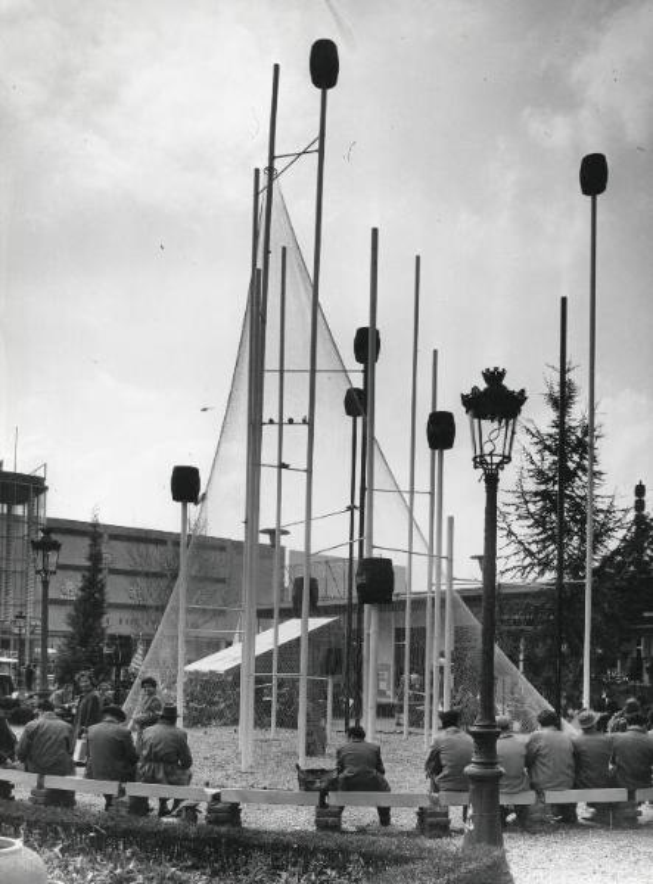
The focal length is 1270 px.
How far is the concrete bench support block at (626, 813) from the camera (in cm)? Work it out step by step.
Edges: (612, 814), (640, 814)
True size ≈ 29.7 cm
Size in the image = 640 − 612 = 28 px
Distance from the camera = focal length × true size / size in the image = 1270 × 29.7 / 28 = 1347.1 cm
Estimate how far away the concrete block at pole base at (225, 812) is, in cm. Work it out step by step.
Edges: (205, 814), (241, 814)
True size ≈ 34.2 cm
Size in the image = 241 − 205 = 36 px
Distance from the camera = focal length × true size / size in the image = 1270 × 34.2 / 36 = 1206.5 cm
